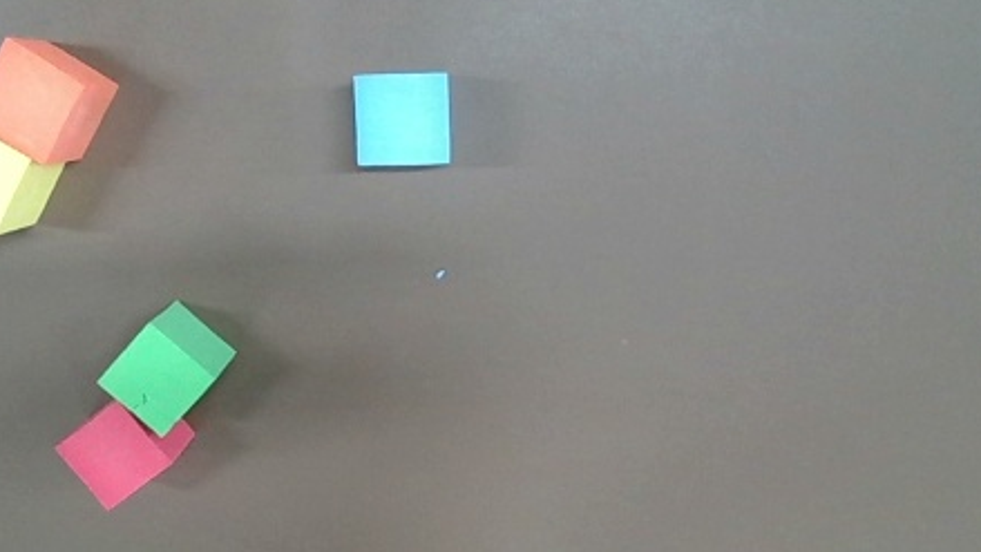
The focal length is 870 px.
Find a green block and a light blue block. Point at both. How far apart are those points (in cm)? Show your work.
Green block: pixel (175, 358), depth: about 59.1 cm
Light blue block: pixel (403, 108), depth: about 55.7 cm
Difference across the image: about 22.8 cm
Depth difference = 59.1 - 55.7 = 3.4 cm
Straight-line distance = sqrt(difference across the image^2 + depth difference^2) = sqrt(22.8^2 + 3.4^2) = 23.1 cm
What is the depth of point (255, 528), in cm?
68.2
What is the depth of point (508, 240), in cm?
63.2
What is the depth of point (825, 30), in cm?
59.9
